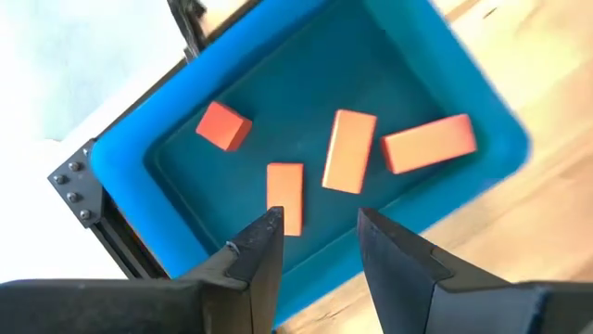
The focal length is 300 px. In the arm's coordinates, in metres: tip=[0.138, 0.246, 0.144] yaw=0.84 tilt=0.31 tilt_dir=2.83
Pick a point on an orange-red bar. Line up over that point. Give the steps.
Orange-red bar: pixel (353, 131)
Going straight down, the gripper lands at: (333, 183)
Offset right in the picture ≈ 0.015 m
Offset up in the picture ≈ 0.040 m
Picture right, in the arm's axes = (cos(yaw), sin(yaw)) = (cos(0.84), sin(0.84)) = (0.667, 0.745)
Picture up, in the arm's axes = (-sin(yaw), cos(yaw)) = (-0.745, 0.667)
Move = offset right · picture right + offset up · picture up = 0.015 · (0.667, 0.745) + 0.040 · (-0.745, 0.667) = (-0.020, 0.038) m
New position = tip + move = (0.138, 0.246) + (-0.020, 0.038) = (0.118, 0.284) m
Length of the move = √((-0.020)² + 0.038²) = 0.043 m
Already lined up (within 0.02 m)? 0.043 ≥ 0.02, so no
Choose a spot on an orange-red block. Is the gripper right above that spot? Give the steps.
Orange-red block: pixel (439, 140)
Going straight down, the gripper lands at: (333, 183)
Offset right in the picture ≈ 0.079 m
Offset up in the picture ≈ 0.033 m
Picture right, in the arm's axes = (cos(yaw), sin(yaw)) = (cos(0.84), sin(0.84)) = (0.667, 0.745)
Picture up, in the arm's axes = (-sin(yaw), cos(yaw)) = (-0.745, 0.667)
Move = offset right · picture right + offset up · picture up = 0.079 · (0.667, 0.745) + 0.033 · (-0.745, 0.667) = (0.028, 0.081) m
New position = tip + move = (0.138, 0.246) + (0.028, 0.081) = (0.166, 0.327) m
Length of the move = √(0.028² + 0.081²) = 0.086 m
Lined up (within 0.02 m)? 0.086 ≥ 0.02, so no
